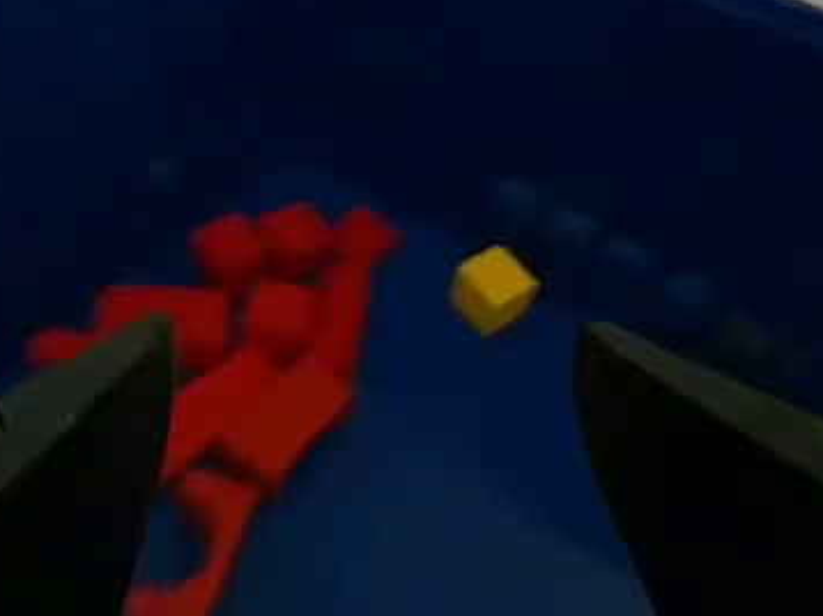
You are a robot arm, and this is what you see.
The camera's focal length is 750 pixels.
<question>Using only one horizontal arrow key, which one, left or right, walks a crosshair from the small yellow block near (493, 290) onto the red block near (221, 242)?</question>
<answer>left</answer>
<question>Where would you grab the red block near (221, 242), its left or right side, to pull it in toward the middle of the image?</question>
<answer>right</answer>
